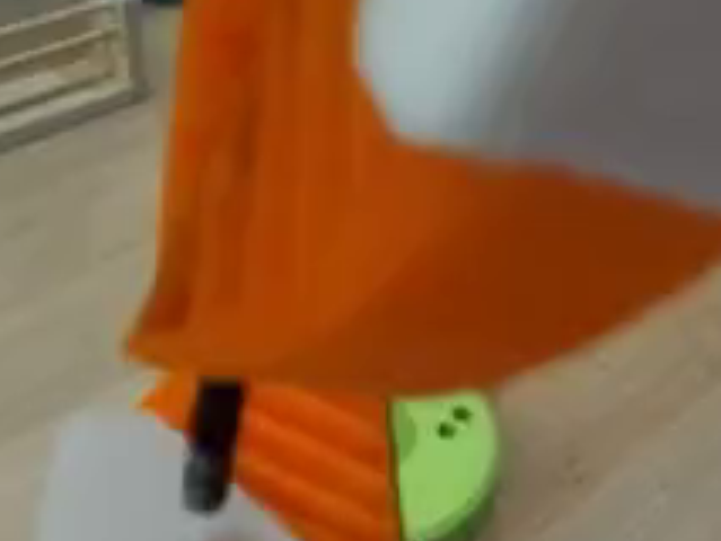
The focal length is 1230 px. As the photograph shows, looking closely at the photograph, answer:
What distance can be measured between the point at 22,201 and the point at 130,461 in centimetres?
35.0

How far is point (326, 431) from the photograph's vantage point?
14.6 centimetres

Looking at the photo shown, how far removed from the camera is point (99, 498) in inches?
6.36

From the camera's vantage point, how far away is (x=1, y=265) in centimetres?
46.0

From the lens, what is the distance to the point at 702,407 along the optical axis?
0.410 m

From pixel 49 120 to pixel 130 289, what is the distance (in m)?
0.113

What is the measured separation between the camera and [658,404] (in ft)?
1.349

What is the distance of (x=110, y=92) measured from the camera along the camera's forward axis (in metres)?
0.540

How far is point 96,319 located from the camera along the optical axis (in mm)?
437

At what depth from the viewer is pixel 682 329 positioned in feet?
1.448

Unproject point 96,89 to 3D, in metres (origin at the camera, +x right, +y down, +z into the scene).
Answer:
(-0.114, -0.079, 0.540)

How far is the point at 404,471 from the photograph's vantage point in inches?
14.04

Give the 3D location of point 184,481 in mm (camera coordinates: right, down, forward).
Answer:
(-22, 27, 157)

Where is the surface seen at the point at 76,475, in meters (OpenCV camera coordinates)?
(-0.035, 0.026, 0.156)
